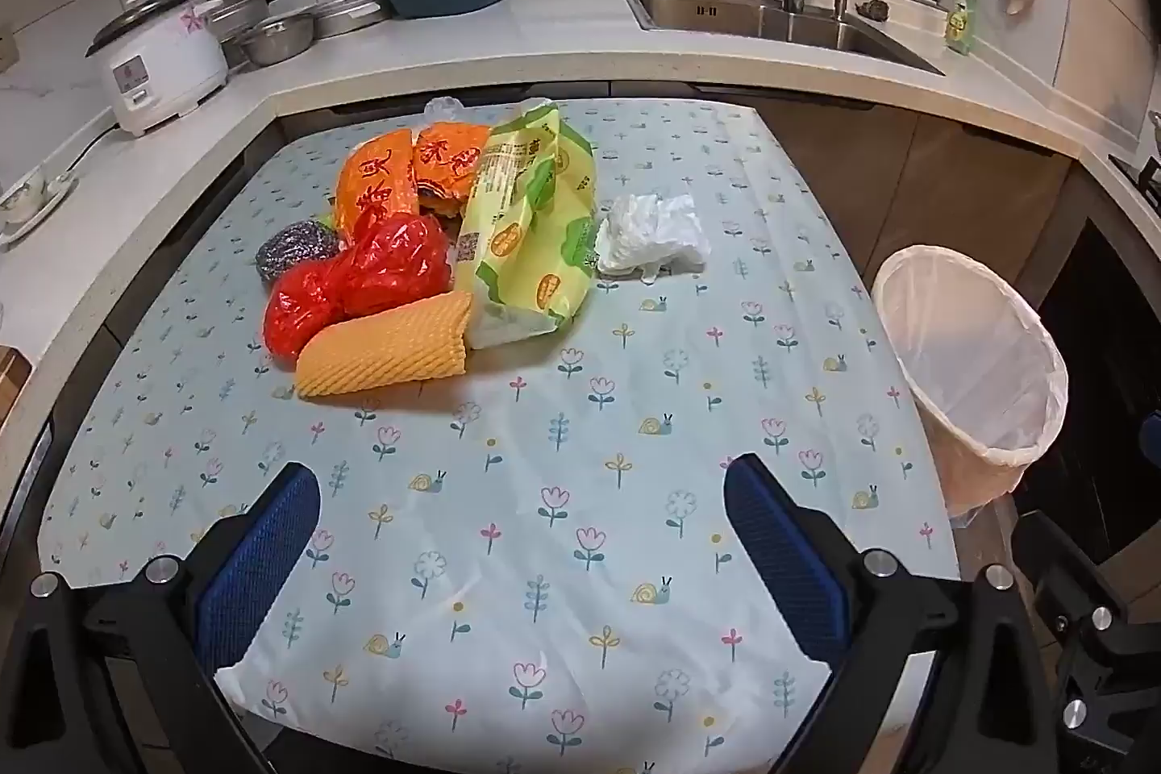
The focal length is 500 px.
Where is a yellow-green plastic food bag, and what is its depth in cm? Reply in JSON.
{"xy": [531, 209], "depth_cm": 29.0}
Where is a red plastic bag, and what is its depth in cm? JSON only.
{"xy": [397, 260], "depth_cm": 32.4}
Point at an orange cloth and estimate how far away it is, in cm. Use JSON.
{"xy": [405, 343], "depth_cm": 28.5}
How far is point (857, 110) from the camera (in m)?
0.562
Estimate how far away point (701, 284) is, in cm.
35.2
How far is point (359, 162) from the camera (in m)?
0.429
